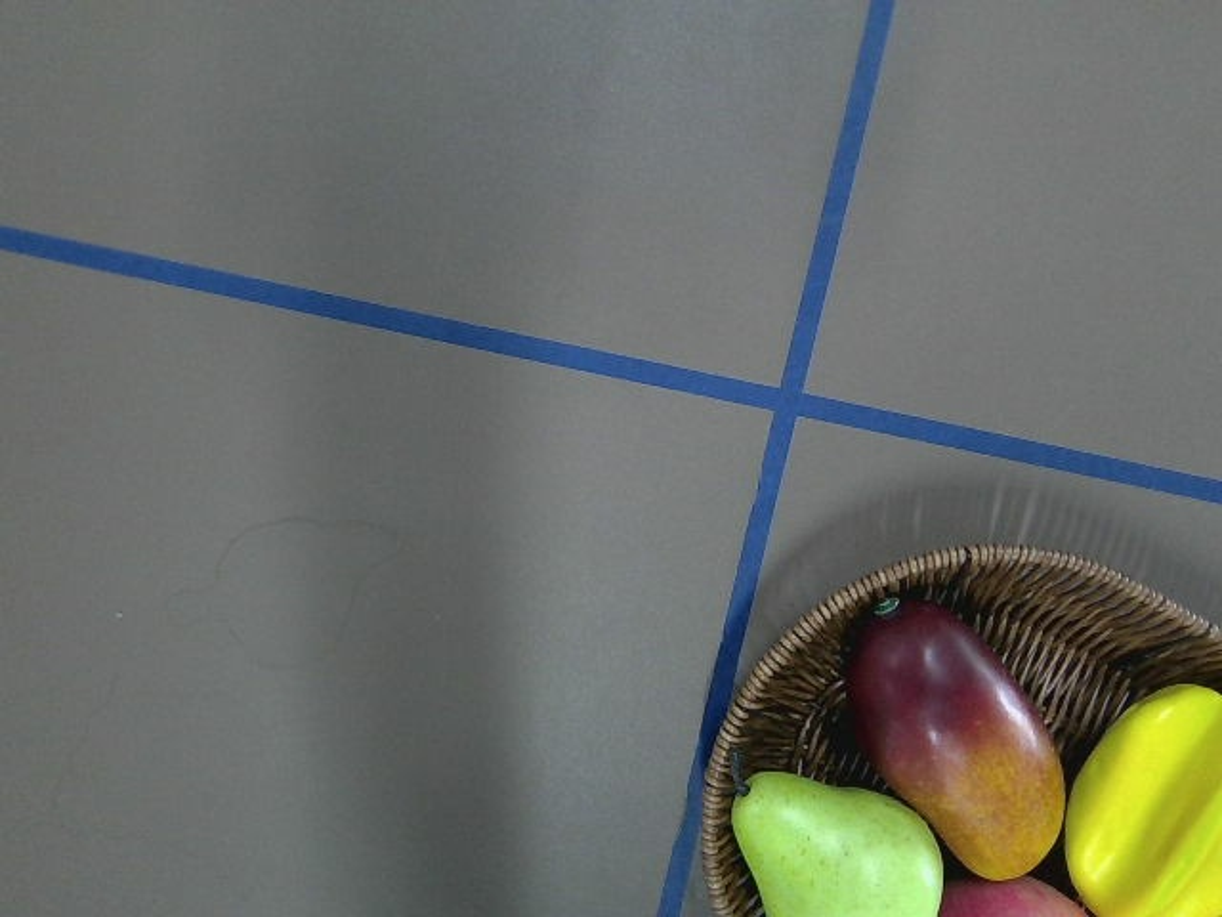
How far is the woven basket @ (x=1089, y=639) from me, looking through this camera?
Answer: Roughly 38.1 cm
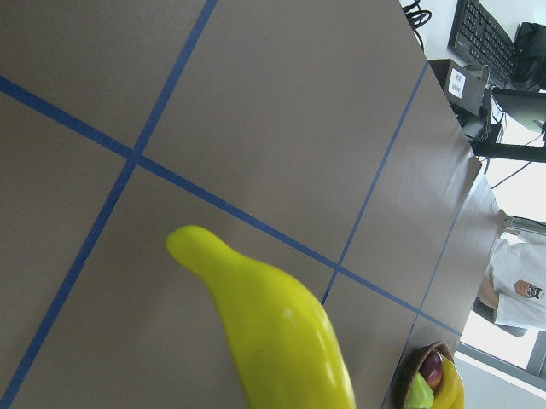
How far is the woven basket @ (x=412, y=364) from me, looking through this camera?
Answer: Roughly 91.4 cm
